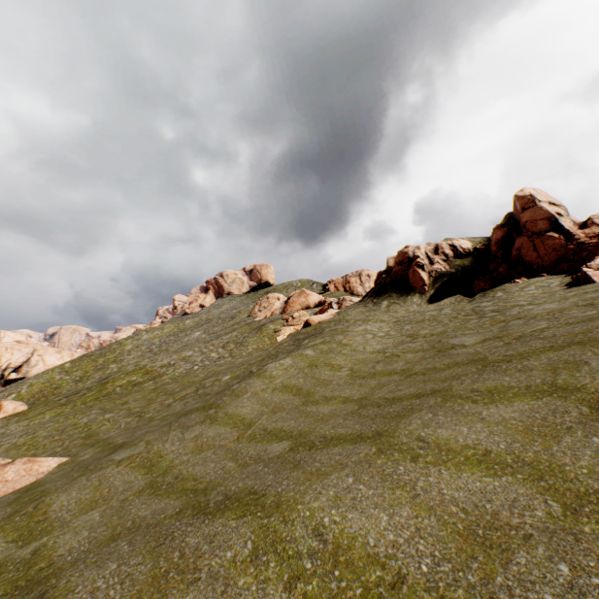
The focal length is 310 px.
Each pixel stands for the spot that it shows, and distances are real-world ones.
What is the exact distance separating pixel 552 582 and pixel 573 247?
90.5ft

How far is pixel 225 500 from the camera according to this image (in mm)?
6281

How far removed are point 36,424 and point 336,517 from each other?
36.9 metres

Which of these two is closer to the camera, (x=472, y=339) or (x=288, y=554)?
(x=288, y=554)

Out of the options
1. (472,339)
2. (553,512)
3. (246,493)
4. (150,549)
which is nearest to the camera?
(553,512)

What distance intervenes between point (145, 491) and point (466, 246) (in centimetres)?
3350

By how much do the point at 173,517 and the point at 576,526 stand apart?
21.8 ft

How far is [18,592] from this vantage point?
207 inches

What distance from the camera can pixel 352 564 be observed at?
13.2ft

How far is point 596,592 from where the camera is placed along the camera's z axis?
3.06 meters

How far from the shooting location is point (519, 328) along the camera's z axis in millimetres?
13992

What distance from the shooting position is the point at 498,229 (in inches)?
1113

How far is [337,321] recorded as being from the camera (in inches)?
1132

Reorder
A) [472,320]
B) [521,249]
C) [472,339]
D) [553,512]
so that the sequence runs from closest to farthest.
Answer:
1. [553,512]
2. [472,339]
3. [472,320]
4. [521,249]

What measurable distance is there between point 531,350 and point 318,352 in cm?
1128

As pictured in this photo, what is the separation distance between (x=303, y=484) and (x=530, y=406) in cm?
537

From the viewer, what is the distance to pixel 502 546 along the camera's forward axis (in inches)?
152

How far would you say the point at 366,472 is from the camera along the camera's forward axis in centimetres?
583

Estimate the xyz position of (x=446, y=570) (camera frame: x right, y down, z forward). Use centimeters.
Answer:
(175, 325, 376)

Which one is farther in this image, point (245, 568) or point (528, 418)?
point (528, 418)

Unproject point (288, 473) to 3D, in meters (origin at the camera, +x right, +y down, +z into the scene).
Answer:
(-0.24, 3.83, 6.84)

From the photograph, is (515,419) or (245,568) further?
(515,419)

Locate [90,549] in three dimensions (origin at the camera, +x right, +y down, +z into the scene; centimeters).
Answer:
(-416, 500, 617)
